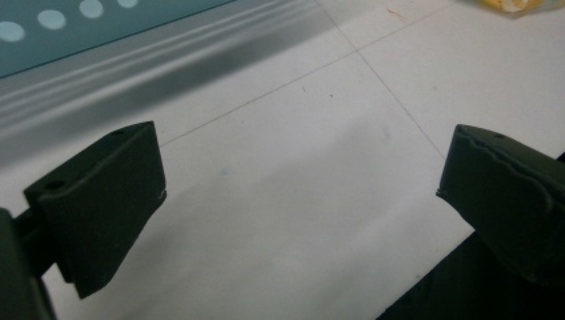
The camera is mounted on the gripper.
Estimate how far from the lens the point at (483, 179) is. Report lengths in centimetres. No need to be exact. 7
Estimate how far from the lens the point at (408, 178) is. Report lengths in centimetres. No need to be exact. 14
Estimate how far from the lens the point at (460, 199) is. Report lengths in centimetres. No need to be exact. 8
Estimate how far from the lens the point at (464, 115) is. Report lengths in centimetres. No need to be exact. 16
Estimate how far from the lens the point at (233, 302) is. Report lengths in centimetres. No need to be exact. 11
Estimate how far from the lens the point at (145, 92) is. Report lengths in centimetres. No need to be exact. 13
